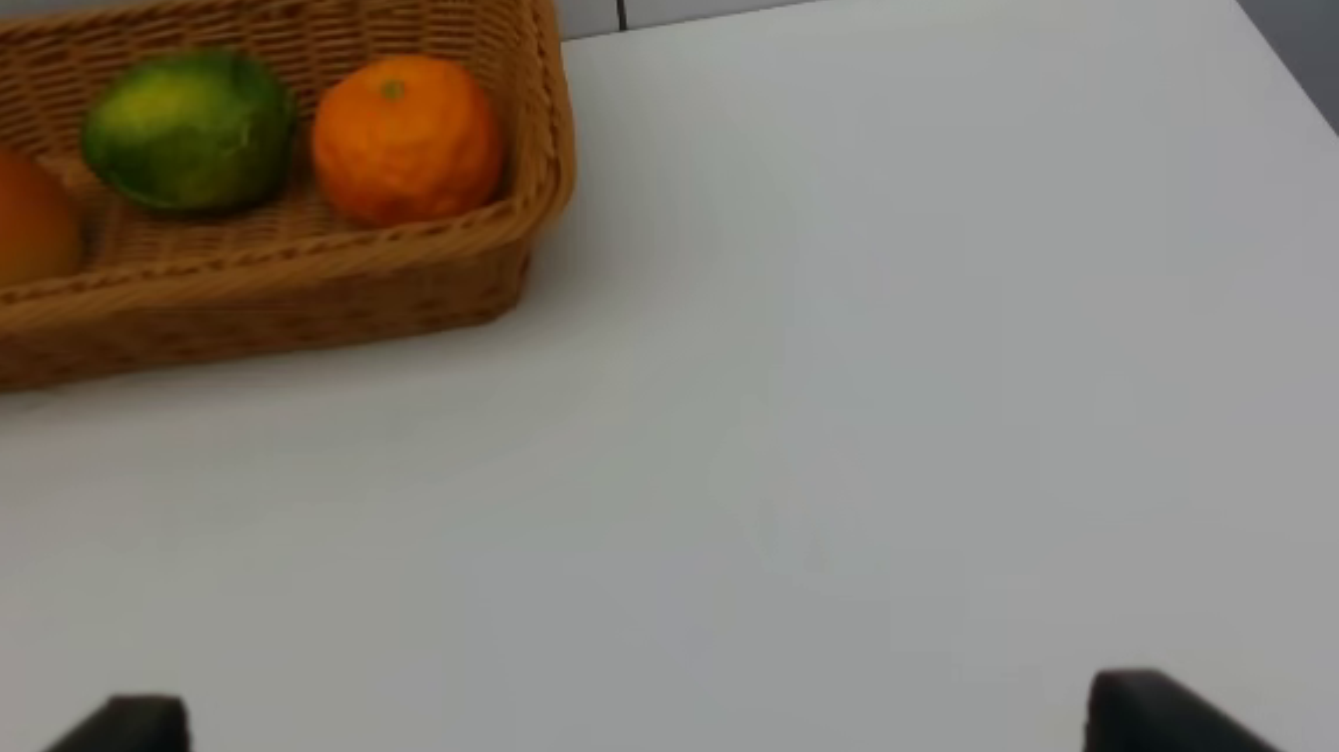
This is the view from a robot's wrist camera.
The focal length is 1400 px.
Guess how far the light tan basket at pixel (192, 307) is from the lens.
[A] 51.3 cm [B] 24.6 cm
[A] 51.3 cm
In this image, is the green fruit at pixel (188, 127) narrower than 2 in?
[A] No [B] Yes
[A] No
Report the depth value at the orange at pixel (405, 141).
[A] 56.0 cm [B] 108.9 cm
[A] 56.0 cm
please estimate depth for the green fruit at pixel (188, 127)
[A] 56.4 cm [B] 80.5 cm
[A] 56.4 cm
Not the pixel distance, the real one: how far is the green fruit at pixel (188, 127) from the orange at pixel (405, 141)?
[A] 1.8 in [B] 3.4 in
[B] 3.4 in
